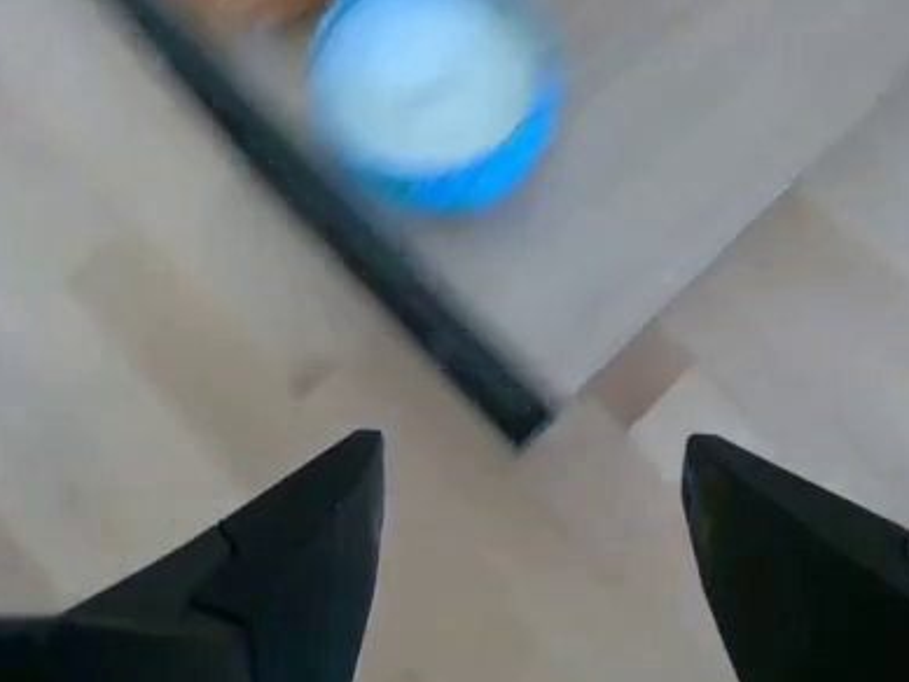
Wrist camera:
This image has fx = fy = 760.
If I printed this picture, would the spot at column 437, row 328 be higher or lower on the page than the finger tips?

higher

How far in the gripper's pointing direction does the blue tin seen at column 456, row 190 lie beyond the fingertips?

9.2 cm

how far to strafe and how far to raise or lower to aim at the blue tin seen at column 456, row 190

1.4 cm to the left, then 2.4 cm up

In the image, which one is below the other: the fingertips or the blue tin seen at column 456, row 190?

the fingertips

